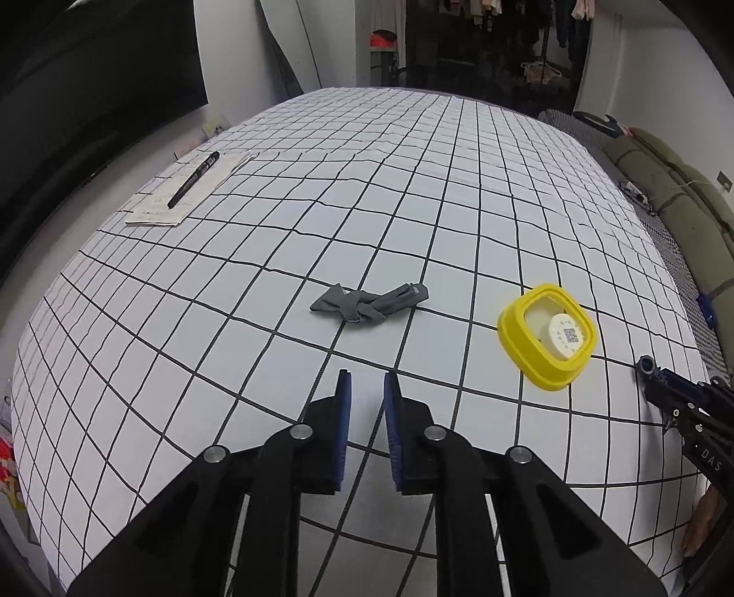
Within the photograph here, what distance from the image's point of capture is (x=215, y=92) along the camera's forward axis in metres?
1.039

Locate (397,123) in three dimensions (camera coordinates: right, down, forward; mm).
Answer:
(55, -330, 426)

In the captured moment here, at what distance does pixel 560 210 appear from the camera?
270 mm

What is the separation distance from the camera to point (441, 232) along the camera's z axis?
23.1cm

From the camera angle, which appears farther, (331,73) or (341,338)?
(331,73)

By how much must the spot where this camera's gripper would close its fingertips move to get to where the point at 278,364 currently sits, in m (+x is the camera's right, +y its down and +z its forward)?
(-0.052, -0.001, 0.028)

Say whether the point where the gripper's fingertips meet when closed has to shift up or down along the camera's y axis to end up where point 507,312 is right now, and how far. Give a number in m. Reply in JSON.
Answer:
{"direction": "up", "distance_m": 0.032}

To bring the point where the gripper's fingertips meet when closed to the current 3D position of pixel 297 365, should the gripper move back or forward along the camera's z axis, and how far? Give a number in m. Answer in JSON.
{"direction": "forward", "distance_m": 0.027}

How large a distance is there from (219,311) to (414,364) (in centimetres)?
13.8

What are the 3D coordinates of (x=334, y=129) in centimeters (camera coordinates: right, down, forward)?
(-5.6, -30.0, 40.6)

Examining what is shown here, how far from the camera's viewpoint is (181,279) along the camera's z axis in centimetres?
20.2

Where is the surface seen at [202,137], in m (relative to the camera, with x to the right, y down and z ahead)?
(-0.880, -0.911, 1.116)

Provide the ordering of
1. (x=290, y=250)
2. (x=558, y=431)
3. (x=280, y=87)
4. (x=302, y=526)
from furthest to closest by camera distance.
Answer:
(x=280, y=87), (x=290, y=250), (x=558, y=431), (x=302, y=526)

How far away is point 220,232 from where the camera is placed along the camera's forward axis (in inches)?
9.34

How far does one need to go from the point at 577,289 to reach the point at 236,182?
0.388 meters

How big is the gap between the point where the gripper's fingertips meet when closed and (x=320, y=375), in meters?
0.035

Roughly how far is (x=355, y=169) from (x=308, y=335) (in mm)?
223

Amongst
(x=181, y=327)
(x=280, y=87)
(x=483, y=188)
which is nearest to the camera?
(x=181, y=327)

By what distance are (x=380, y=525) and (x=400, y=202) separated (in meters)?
0.258

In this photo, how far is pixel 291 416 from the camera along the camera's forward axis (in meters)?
0.140

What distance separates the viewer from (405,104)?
0.548 m

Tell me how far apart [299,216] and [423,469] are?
9.21 inches

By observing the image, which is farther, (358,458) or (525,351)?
(525,351)

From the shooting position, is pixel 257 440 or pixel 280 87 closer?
pixel 257 440

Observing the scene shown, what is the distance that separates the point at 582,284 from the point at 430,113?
49.5 cm

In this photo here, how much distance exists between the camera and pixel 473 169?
31.5 centimetres

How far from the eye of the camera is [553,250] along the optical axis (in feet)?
0.733
